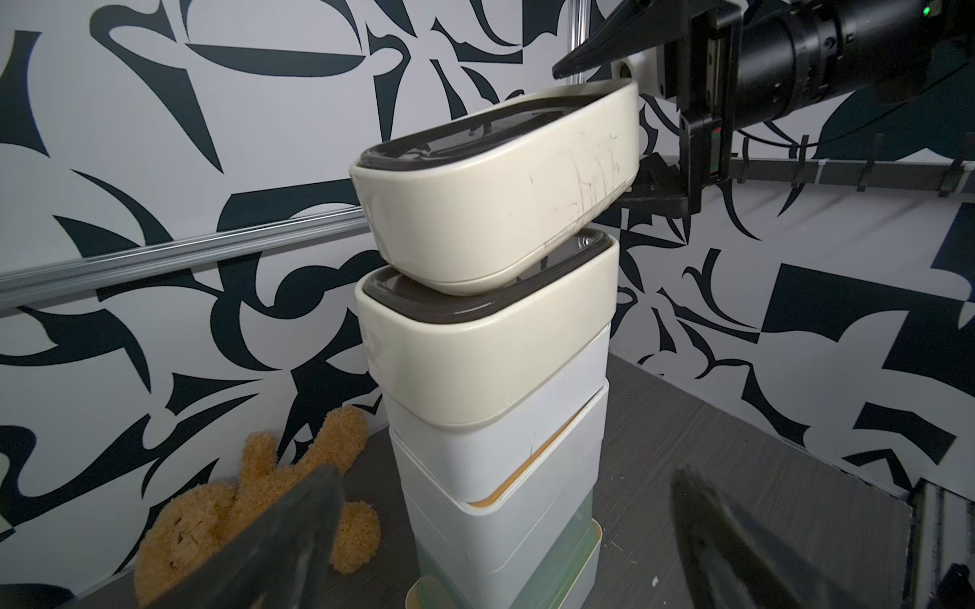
sideways and up-down end effector shift to the top cream box at pixel (501, 199): 0cm to the right and 5cm up
end effector approach offset of the top cream box at pixel (501, 199): 10cm
